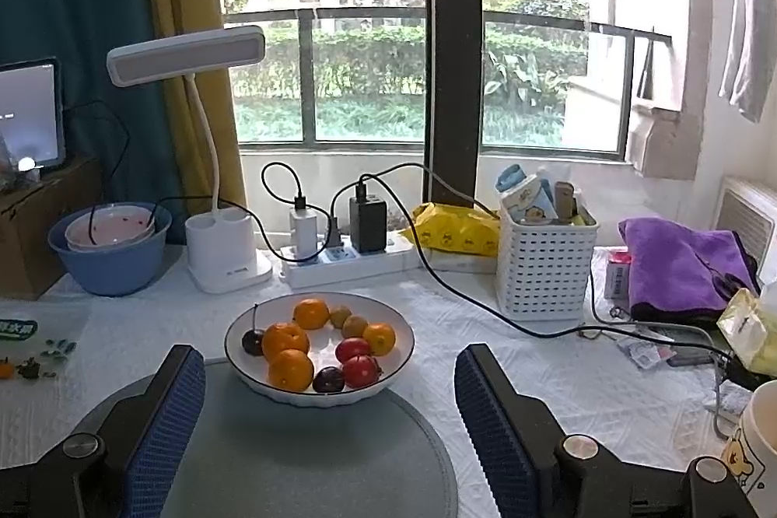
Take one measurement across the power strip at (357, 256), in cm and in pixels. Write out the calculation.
Actual span: about 17.4 cm
Edges: (281, 269), (414, 247)
Span in pixels = sqrt((414 - 281)^2 + (269 - 247)^2) = 135 px
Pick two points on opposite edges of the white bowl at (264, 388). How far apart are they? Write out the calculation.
Actual span: about 17.4 cm
Edges: (225, 349), (413, 349)
Span in pixels = 413 - 225 = 188 px
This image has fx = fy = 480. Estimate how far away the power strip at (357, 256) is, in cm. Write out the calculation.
Distance = focal length * actual span / span in pixels = 480 * 17.4 / 135 = 61.9 cm
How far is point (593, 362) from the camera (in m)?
0.413
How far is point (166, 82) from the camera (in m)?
0.580
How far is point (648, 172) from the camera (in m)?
1.827
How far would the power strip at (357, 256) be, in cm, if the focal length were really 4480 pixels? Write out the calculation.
Distance = focal length * actual span / span in pixels = 4480 * 17.4 / 135 = 577.4 cm
